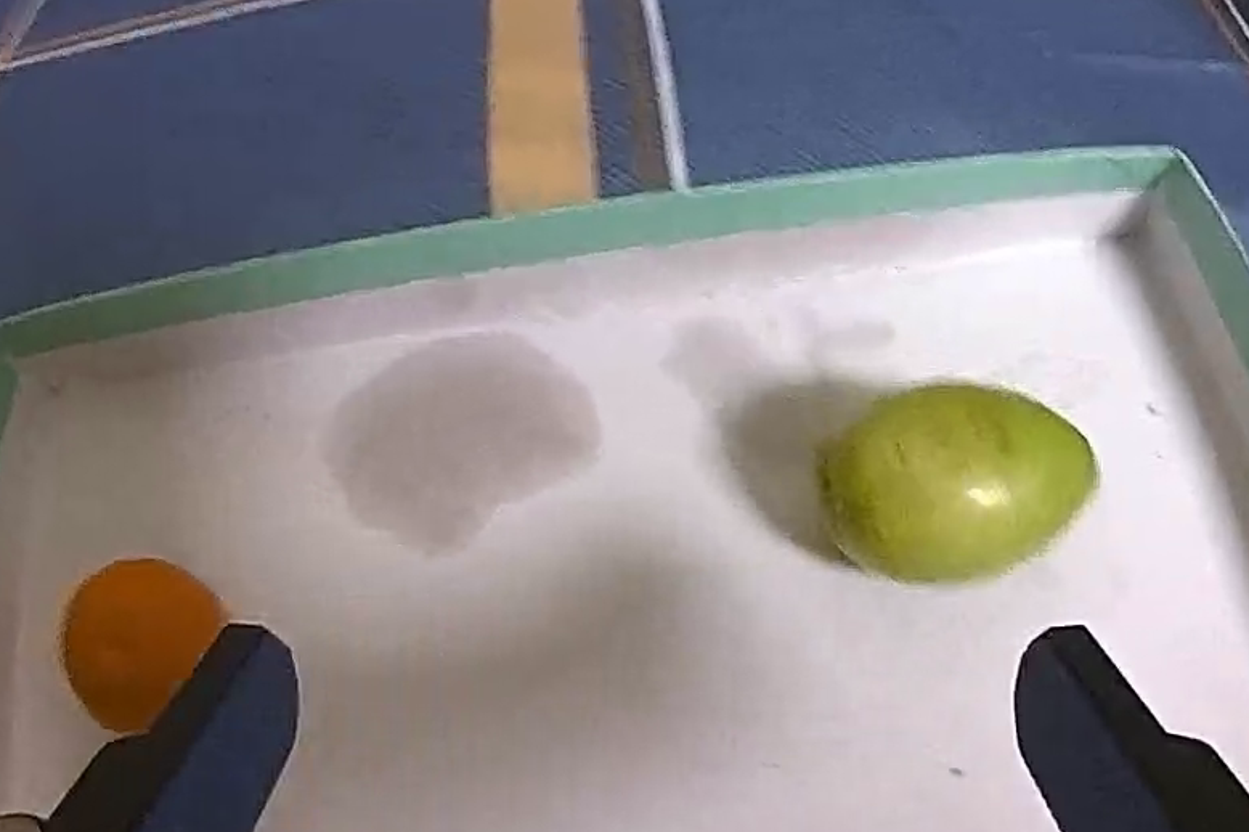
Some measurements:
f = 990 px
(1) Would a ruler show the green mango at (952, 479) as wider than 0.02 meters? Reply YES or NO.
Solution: YES
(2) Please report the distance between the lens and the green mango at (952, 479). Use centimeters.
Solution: Its depth is about 16.4 centimeters.
